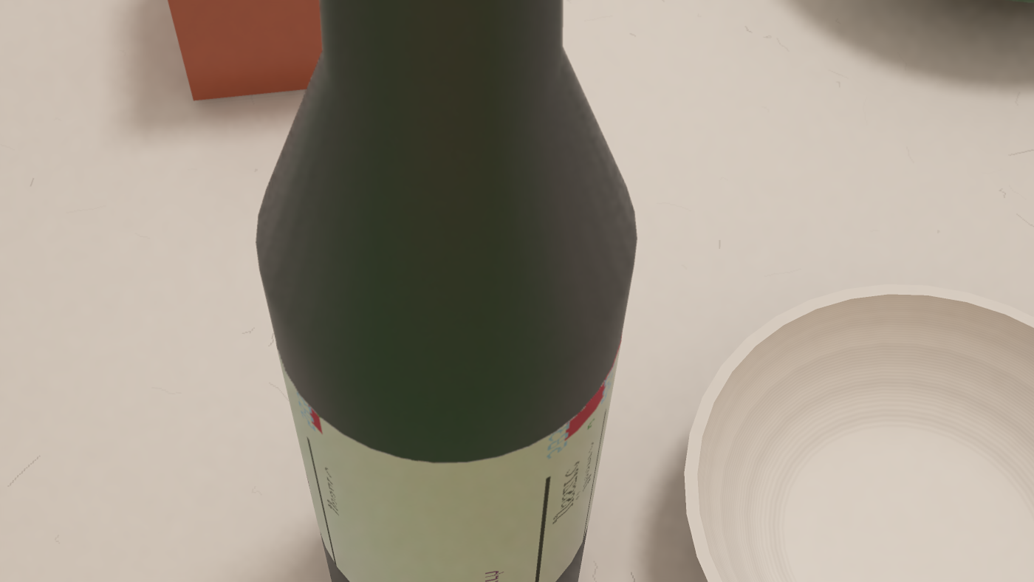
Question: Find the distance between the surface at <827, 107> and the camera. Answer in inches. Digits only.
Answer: 16.3

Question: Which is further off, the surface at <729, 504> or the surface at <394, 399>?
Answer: surface at <729, 504>

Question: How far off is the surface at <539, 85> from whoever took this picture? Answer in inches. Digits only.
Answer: 6.9

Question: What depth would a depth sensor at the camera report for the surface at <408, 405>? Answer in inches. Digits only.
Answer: 8.1

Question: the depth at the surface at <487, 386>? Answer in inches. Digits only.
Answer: 7.9

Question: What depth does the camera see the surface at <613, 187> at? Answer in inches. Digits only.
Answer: 8.1

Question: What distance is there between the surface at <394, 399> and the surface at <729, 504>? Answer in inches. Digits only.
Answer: 5.7

